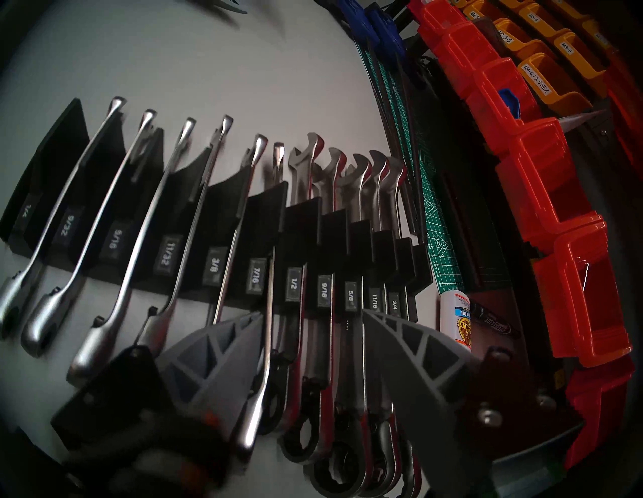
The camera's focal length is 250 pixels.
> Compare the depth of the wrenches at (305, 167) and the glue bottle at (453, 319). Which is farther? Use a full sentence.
Of the wrenches at (305, 167) and the glue bottle at (453, 319), the camera is farther from the glue bottle.
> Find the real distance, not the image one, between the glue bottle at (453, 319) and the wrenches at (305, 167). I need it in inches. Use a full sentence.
Between the glue bottle at (453, 319) and the wrenches at (305, 167), the distance is 7 in.
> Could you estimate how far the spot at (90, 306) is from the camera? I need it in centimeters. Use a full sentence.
Relative to the camera, the spot at (90, 306) sits at a depth of 8 cm.
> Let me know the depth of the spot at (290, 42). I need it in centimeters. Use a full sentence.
In camera coordinates, the spot at (290, 42) has a depth of 25 cm.
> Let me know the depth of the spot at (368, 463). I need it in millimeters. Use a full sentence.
The camera sees the spot at (368, 463) at a depth of 94 mm.
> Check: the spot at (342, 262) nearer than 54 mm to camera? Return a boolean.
false
